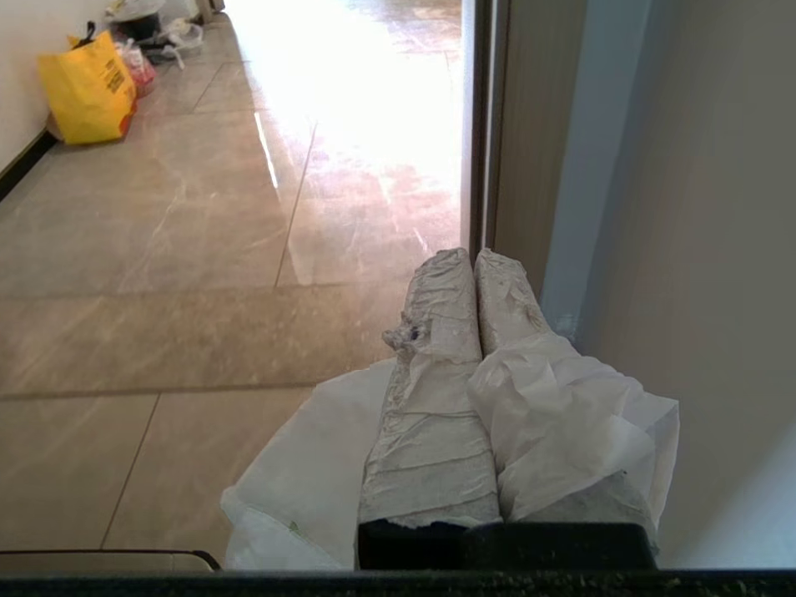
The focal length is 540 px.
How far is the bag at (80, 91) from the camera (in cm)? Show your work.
Actual span ≈ 23.5 cm
Edges: (48, 102), (129, 76)
Span in the image = sqrt((129 - 48)^2 + (102 - 76)^2) = 85 px
Distance = focal length * actual span / span in the image = 540 * 23.5 / 85 = 149.3 cm
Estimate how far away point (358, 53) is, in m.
2.001
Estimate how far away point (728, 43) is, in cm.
40.2
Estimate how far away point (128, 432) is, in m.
0.868
